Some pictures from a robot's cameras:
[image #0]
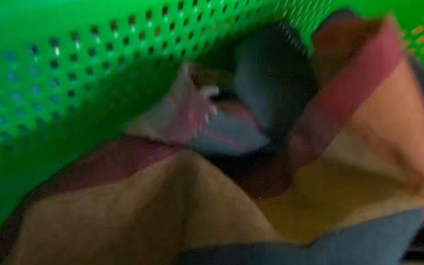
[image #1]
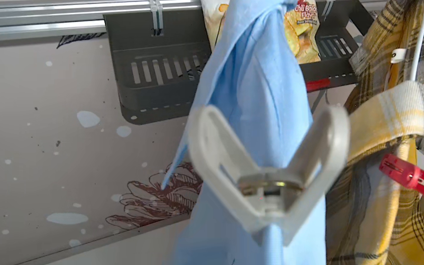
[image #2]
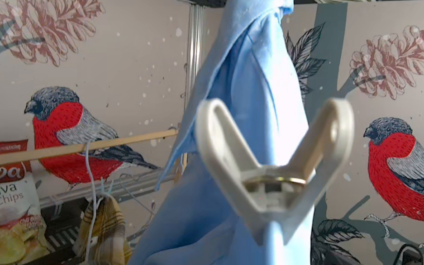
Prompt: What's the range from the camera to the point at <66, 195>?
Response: 78.4 cm.

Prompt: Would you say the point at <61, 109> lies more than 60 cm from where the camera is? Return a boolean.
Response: True

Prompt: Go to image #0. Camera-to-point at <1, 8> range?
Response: Somewhere near 10.5 cm.

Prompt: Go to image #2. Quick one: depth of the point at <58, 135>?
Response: It's 80.8 cm away.

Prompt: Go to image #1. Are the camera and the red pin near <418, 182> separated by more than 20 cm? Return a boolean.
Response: False

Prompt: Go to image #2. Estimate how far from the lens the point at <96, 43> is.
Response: Looks like 83.6 cm.

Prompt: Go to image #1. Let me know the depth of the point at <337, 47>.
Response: It's about 49.4 cm away.

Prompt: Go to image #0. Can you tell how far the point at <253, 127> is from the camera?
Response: About 13.1 cm.

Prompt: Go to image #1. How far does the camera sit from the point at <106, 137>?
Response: It's 57.7 cm away.

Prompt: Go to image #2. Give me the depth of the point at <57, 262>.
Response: About 64.9 cm from the camera.

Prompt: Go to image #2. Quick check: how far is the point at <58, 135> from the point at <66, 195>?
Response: Approximately 13.7 cm.

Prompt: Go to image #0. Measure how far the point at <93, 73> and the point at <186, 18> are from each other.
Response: They're about 4.6 cm apart.

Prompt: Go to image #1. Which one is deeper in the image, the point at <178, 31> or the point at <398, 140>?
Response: The point at <178, 31>, by depth.

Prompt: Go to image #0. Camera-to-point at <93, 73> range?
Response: 14.3 cm, roughly.

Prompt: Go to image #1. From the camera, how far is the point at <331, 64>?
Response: 39.5 cm from the camera.

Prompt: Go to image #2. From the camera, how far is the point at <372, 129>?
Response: 75.3 cm from the camera.

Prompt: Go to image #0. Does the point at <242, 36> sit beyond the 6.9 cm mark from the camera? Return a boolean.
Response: True

